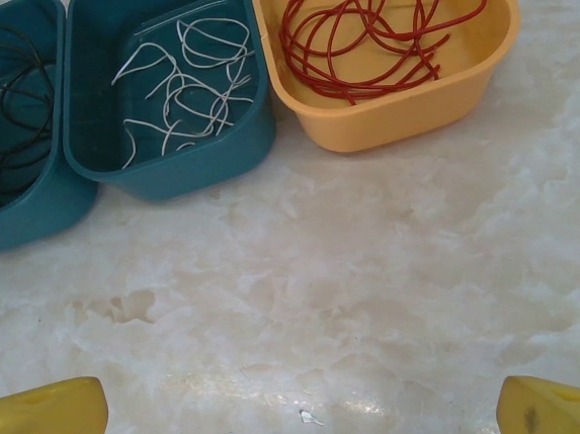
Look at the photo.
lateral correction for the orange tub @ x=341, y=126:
Right
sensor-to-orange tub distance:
26.6 cm
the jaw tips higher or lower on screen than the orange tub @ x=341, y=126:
Lower
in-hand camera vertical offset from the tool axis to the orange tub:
2.9 cm up
